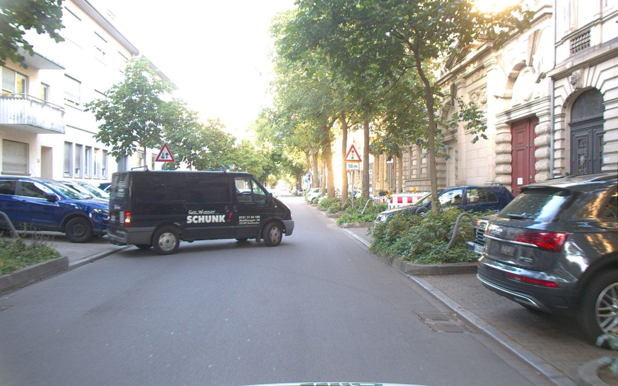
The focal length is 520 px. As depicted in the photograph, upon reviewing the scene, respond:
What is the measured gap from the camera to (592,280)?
4909 millimetres

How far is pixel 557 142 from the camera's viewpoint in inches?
662

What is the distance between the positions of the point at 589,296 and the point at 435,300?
274cm

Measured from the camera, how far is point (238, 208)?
13426 mm

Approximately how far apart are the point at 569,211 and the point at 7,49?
308 inches

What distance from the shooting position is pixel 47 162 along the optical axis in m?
24.6

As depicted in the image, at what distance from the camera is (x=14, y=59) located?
8.10 m

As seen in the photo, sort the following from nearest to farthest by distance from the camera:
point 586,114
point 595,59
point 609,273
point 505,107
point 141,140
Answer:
point 609,273, point 595,59, point 586,114, point 141,140, point 505,107

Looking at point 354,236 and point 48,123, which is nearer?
point 354,236

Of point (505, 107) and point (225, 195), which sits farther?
point (505, 107)

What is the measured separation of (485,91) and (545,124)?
586 centimetres

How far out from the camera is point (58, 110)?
891 inches

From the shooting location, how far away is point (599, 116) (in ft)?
49.0

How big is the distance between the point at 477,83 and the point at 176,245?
16540 mm

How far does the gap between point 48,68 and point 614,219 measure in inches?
909

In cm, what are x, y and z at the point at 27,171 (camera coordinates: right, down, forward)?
(-1232, -76, 2235)

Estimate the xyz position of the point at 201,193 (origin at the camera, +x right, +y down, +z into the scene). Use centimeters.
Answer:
(-280, 9, 1298)

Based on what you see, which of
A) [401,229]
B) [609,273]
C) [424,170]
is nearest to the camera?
[609,273]

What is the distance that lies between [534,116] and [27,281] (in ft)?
55.5

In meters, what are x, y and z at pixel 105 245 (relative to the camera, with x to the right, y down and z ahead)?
(-5.63, 1.43, 14.00)

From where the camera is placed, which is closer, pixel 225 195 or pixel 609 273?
pixel 609 273

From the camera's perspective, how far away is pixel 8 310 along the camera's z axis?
23.3ft

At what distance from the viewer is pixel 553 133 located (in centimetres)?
1691
